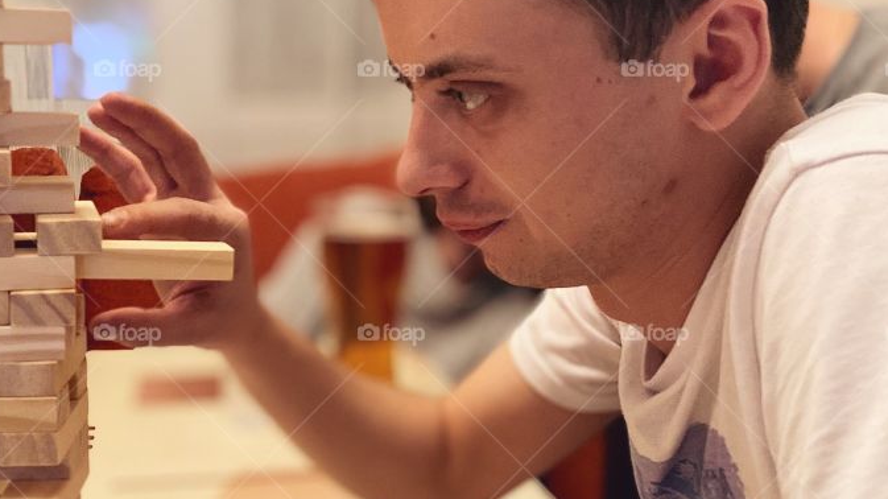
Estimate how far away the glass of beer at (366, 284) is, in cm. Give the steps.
Opposite edges: (366, 189), (366, 375)
Real span ≈ 19.6 cm
Span in pixels = 375 - 189 = 186 px
Focal length ≈ 1170 px
Depth = focal length * real span / span in pixels = 1170 * 19.6 / 186 = 123.3 cm
